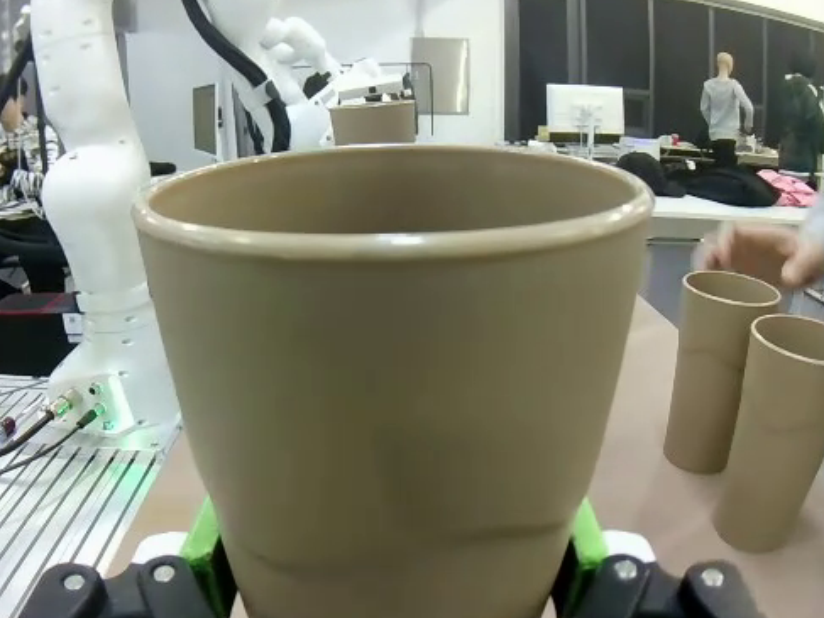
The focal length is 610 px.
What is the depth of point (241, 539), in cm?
8.8
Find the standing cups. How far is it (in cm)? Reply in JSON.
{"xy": [784, 424], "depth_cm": 31.4}
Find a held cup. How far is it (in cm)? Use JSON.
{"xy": [395, 391], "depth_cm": 6.7}
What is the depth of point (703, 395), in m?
0.426
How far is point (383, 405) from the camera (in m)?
0.067
